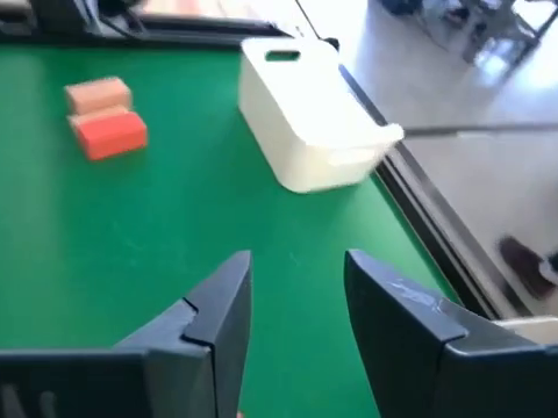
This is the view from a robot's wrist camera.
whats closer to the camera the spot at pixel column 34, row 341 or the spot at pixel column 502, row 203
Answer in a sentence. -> Comparing the spot at pixel column 34, row 341 and the spot at pixel column 502, row 203, the smaller distance from the camera belongs to the spot at pixel column 34, row 341.
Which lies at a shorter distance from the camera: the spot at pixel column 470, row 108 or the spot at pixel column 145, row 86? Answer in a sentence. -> Between the spot at pixel column 470, row 108 and the spot at pixel column 145, row 86, the one that comes first in depth is the spot at pixel column 145, row 86.
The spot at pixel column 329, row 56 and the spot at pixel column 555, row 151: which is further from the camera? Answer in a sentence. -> Of the two, the spot at pixel column 329, row 56 and the spot at pixel column 555, row 151, the farther is the spot at pixel column 555, row 151.
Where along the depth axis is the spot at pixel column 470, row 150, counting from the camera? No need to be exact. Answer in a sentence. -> The scene depth at the spot at pixel column 470, row 150 is 7 ft.
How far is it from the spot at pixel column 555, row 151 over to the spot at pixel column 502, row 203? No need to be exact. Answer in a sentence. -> The distance of the spot at pixel column 555, row 151 from the spot at pixel column 502, row 203 is about 3 ft.
